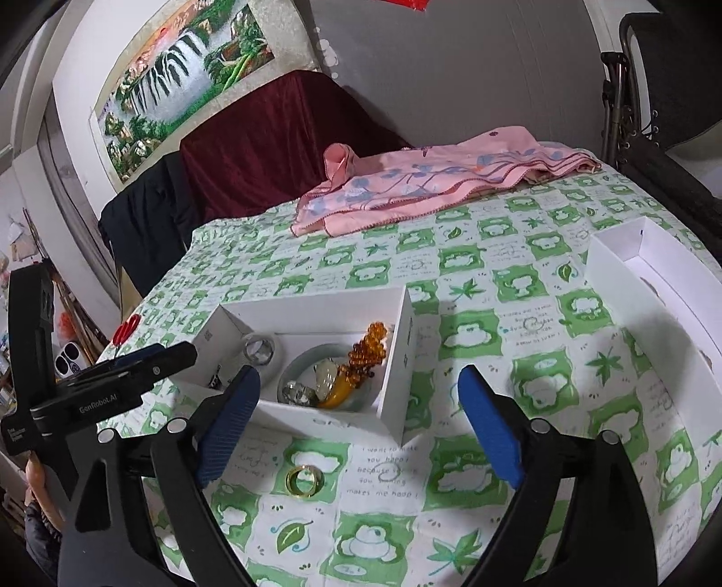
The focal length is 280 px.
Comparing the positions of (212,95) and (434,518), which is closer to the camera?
(434,518)

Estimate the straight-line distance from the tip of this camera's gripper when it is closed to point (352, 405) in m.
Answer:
0.048

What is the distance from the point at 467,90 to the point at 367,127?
0.278 meters

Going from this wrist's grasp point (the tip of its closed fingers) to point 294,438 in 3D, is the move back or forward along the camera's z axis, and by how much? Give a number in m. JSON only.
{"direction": "forward", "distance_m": 0.036}

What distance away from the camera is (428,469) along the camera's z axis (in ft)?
0.408

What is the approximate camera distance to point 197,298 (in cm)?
38.7

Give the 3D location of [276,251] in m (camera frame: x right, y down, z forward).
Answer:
(-0.123, -0.067, 0.401)

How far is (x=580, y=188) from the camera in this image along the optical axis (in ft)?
0.919

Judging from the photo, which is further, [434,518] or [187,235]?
[187,235]

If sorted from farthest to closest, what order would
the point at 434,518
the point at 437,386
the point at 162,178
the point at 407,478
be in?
the point at 162,178 → the point at 437,386 → the point at 407,478 → the point at 434,518

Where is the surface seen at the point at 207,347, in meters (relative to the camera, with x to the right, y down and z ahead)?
(-0.140, 0.047, 0.227)

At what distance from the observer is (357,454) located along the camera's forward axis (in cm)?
14.6

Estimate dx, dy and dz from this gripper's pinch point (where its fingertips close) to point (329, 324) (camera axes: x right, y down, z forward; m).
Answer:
(-0.025, -0.014, 0.093)

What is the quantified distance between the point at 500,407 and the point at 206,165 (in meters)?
0.761

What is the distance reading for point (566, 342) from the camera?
146mm

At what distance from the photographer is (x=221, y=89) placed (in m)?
0.577

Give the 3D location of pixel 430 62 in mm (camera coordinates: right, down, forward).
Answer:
(176, -574, 483)

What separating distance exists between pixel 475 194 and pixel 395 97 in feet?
1.433

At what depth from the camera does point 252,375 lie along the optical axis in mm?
104

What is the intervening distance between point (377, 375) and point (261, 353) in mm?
111

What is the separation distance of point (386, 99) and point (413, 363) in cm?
67.9

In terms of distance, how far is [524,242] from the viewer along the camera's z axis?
240 millimetres

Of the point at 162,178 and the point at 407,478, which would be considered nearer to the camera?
the point at 407,478

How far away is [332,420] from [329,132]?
547 mm

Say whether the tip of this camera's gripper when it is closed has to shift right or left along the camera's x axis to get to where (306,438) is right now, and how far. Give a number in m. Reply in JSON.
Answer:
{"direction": "left", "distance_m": 0.036}

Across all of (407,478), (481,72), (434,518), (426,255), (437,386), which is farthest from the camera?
(481,72)

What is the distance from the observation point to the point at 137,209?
0.734 m
